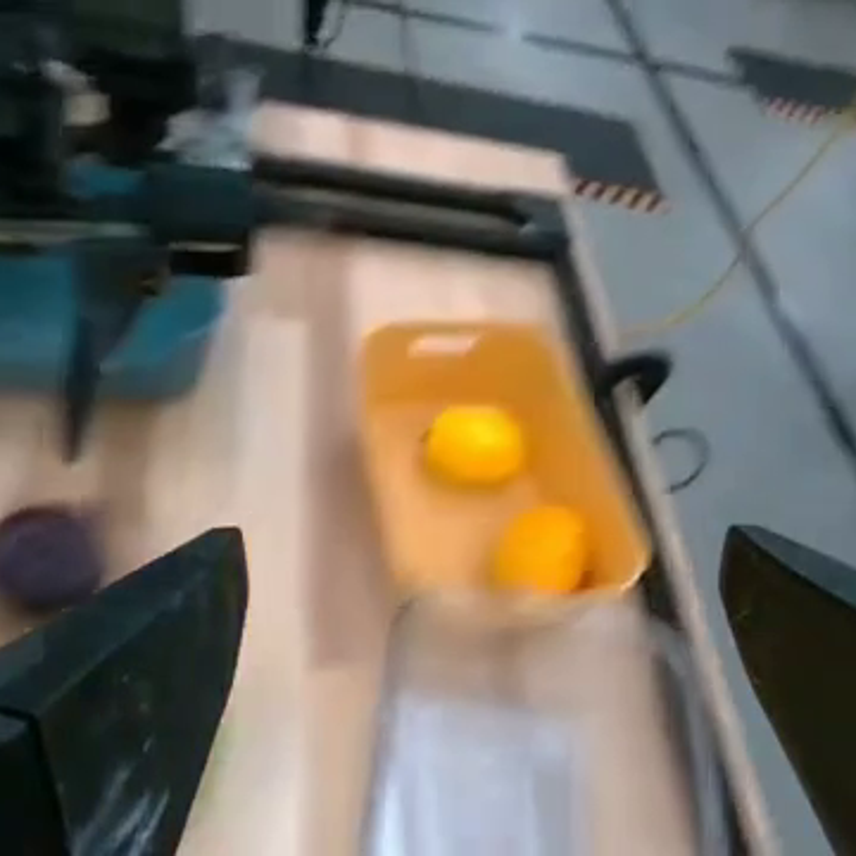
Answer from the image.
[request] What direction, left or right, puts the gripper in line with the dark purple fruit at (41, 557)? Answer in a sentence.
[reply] Pretty sure it's left.
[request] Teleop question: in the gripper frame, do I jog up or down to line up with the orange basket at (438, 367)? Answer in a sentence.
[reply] To aim directly at the orange basket at (438, 367), the end effector must shift, in its own frame, down.
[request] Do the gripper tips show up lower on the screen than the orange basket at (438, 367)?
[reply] Yes.
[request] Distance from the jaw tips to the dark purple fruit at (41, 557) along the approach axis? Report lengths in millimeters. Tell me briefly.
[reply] Looks like 245 millimeters.
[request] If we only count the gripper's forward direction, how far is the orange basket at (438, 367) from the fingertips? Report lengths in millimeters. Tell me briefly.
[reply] 427 millimeters.
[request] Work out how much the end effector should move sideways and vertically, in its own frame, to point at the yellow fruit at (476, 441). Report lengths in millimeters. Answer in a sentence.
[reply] To line the gripper up with the yellow fruit at (476, 441) in its own frame, it should move 29 millimeters to the right and 126 millimeters down.
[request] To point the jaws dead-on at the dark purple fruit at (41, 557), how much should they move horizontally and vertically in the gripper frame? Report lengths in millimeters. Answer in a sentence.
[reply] It's 198 millimeters to the left and 136 millimeters down in the gripper's frame.
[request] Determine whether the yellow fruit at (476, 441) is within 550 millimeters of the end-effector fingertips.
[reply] yes
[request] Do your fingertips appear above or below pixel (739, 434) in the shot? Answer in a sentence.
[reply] In the shot, the fingertips are below pixel (739, 434).
